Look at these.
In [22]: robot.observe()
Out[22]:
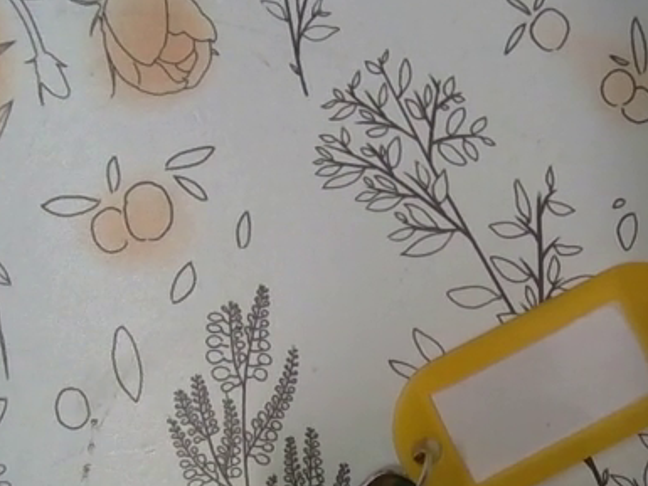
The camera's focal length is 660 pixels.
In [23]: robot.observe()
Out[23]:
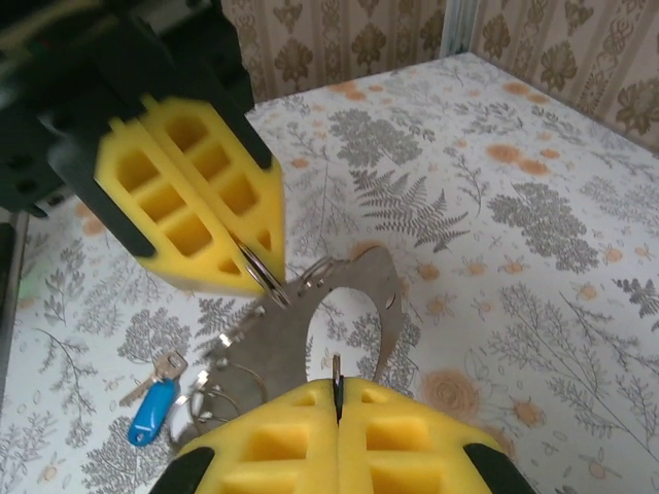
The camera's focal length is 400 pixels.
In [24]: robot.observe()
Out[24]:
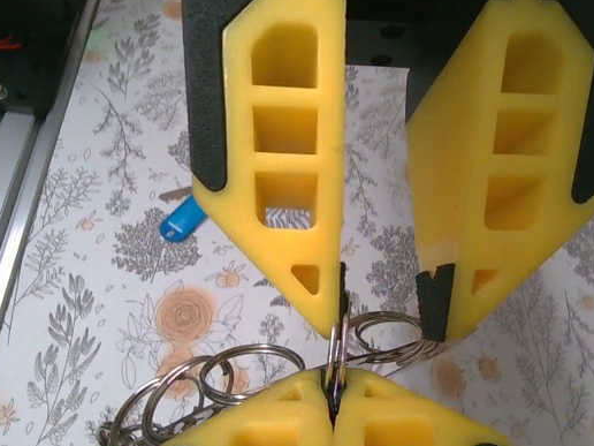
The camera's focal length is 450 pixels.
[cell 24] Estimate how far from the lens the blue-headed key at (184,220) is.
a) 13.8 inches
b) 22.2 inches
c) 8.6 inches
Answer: a)
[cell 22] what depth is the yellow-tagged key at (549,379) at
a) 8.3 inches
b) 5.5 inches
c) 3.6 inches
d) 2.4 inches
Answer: c)
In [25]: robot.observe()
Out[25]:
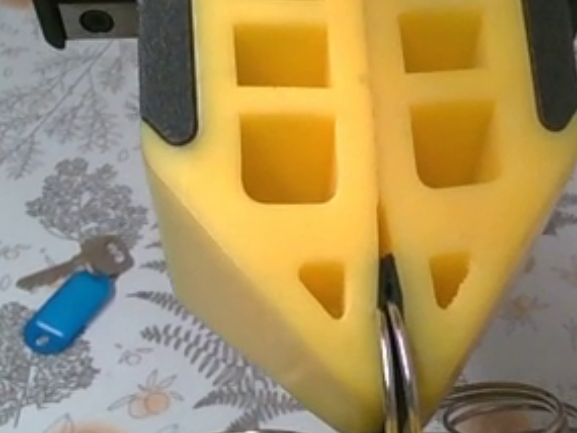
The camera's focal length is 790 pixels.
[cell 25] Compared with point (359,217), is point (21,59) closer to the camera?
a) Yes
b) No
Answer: b)
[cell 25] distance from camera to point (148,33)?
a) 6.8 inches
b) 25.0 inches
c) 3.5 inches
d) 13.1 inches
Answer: c)
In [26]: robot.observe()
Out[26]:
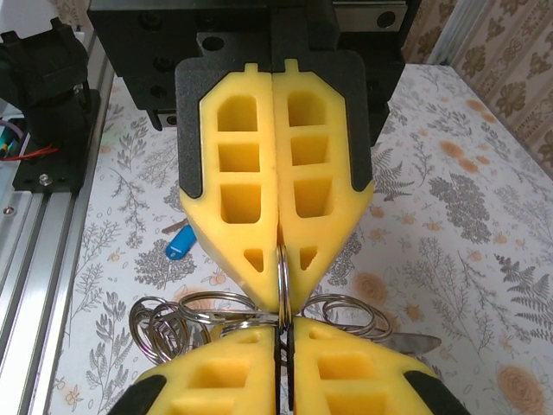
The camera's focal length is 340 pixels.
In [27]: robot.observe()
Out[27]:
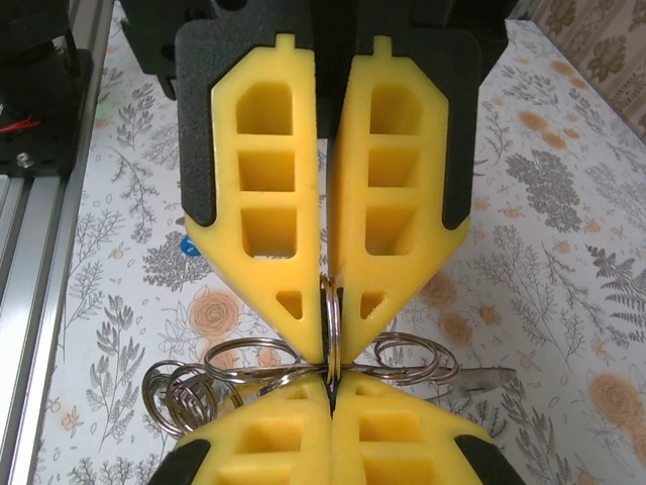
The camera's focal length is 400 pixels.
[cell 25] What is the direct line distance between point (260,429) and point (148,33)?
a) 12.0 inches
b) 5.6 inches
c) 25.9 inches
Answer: a)
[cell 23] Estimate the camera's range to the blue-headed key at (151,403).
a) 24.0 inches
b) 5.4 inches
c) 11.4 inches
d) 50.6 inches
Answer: c)
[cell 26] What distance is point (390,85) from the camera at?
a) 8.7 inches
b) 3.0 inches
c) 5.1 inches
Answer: c)
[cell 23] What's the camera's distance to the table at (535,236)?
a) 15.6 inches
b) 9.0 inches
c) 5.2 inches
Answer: a)
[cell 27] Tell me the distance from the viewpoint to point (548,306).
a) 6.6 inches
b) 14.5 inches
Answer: b)
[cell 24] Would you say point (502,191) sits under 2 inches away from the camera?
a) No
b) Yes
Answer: a)
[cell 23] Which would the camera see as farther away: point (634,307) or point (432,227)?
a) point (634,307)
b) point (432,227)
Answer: b)
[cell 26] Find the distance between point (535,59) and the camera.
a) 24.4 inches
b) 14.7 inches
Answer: a)
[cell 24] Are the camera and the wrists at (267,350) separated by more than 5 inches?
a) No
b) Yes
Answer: b)
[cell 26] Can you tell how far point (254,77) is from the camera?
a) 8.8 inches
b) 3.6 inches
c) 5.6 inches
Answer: b)
